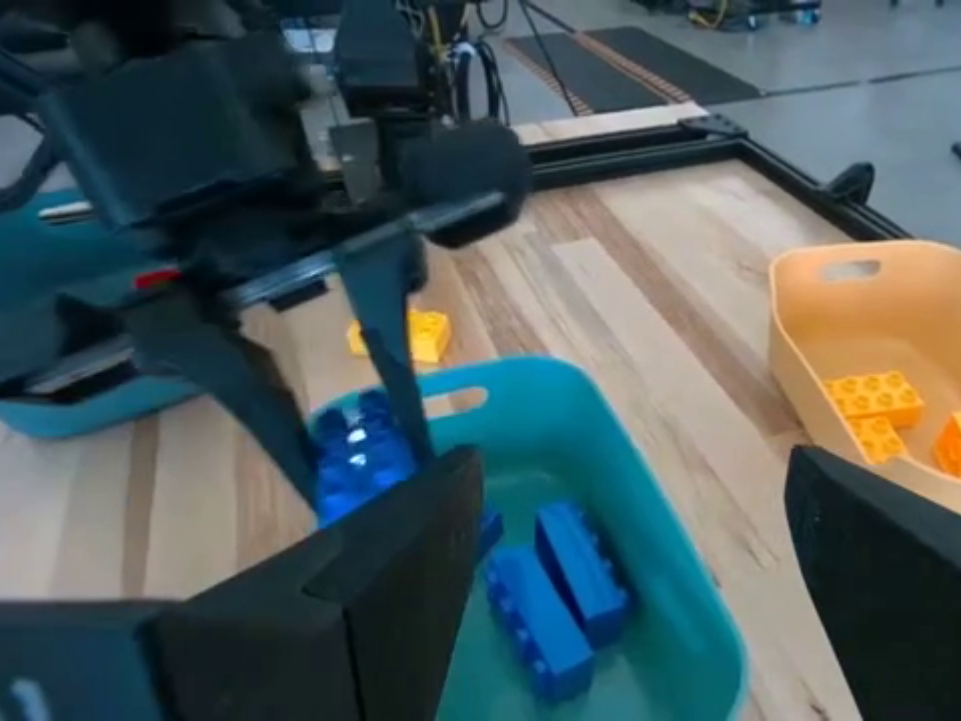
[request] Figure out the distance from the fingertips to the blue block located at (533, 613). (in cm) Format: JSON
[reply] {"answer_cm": 19.5}
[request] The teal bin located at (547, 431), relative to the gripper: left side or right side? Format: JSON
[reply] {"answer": "left"}
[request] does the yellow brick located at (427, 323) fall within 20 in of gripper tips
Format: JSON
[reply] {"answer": true}
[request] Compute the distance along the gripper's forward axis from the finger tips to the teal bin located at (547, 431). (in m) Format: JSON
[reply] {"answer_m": 0.226}
